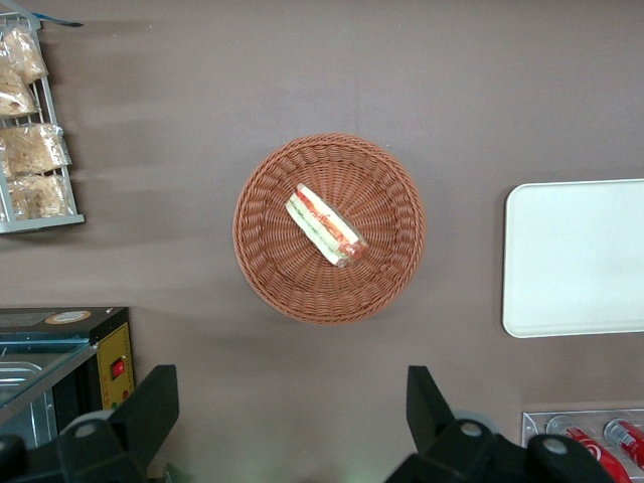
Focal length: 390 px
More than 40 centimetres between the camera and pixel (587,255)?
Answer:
yes
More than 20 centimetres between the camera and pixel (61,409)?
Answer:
yes
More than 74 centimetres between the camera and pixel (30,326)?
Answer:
no
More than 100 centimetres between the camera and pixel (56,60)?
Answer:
no
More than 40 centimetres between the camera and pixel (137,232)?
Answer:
yes
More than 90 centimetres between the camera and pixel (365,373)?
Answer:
no
